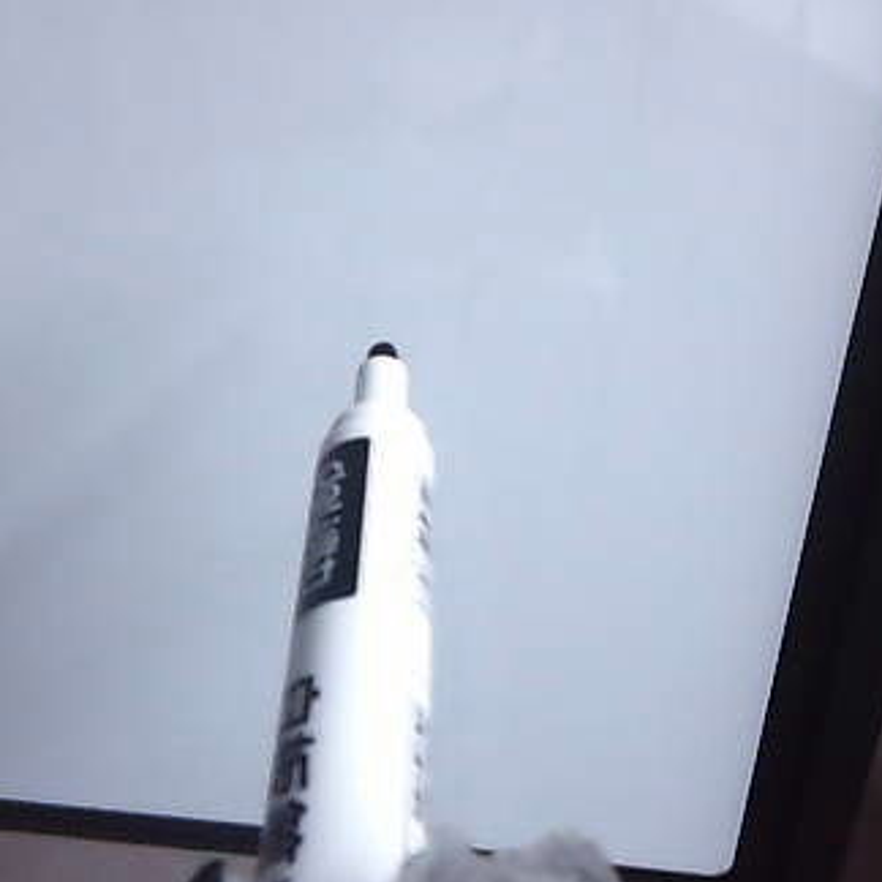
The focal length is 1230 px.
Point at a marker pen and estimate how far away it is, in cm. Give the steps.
Location: (344, 777)
Edges: (284, 697), (424, 718)
Span in pixels = √((424 - 284)² + (718 - 697)²) = 142 px
Real span ≈ 1.3 cm
Distance = focal length × real span / span in pixels = 1230 × 1.3 / 142 = 11.3 cm
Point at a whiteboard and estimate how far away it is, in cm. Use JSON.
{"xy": [36, 107], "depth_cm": 39.6}
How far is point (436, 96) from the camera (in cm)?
38.6
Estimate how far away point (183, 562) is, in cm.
46.2
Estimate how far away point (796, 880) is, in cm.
48.9
